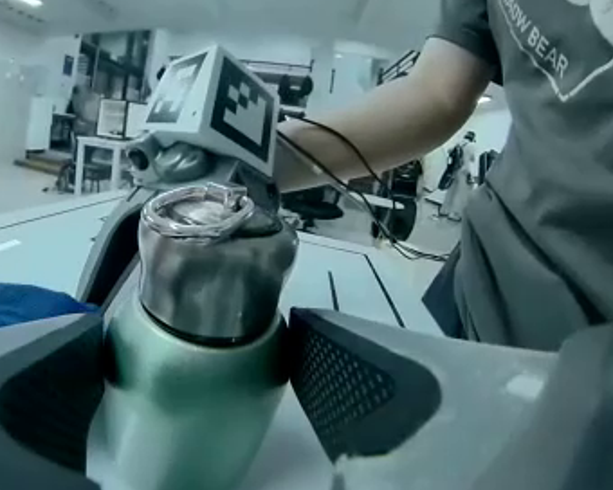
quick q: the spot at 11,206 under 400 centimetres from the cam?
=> yes
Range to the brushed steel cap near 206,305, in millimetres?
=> 71 millimetres
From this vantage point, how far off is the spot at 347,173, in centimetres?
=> 26 centimetres
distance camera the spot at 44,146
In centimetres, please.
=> 320 centimetres
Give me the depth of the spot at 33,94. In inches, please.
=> 102 inches
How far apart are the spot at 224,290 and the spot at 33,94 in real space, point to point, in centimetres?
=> 580 centimetres
